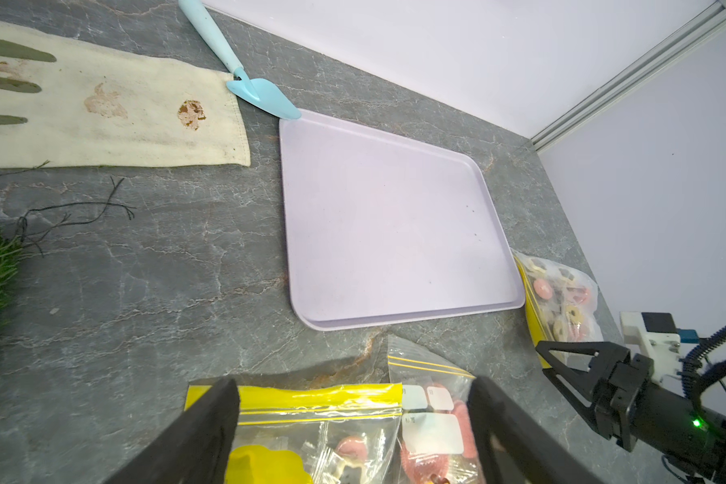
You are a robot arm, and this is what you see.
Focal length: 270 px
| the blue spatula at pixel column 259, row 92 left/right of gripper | left |
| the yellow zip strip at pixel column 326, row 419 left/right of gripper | left |
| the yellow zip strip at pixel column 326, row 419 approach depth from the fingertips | 74 millimeters |
